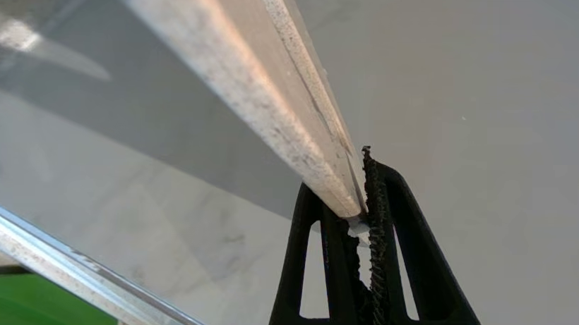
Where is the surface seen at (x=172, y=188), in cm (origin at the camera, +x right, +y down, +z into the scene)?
(-5.7, 1.3, 22.4)

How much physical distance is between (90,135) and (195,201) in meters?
0.073

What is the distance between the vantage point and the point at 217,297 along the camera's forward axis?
0.201 m

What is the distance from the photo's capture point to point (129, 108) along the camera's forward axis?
0.818 ft

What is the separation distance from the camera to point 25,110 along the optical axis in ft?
0.848

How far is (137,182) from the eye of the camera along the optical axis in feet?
0.747

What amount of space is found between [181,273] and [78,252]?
0.054 metres

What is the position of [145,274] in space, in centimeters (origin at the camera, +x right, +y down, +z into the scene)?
(-6.6, 5.2, 20.8)

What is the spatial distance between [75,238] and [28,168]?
0.172 ft

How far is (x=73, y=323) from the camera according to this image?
473 millimetres

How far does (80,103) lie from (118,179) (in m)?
0.056

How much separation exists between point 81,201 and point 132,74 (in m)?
0.077

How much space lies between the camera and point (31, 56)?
27.4 centimetres

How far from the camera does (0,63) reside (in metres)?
0.275

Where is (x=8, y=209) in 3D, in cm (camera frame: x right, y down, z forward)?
(-14.3, 2.4, 23.4)

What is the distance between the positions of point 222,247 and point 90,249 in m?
0.064

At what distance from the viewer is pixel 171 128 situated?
0.240 m

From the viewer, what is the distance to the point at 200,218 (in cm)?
21.6
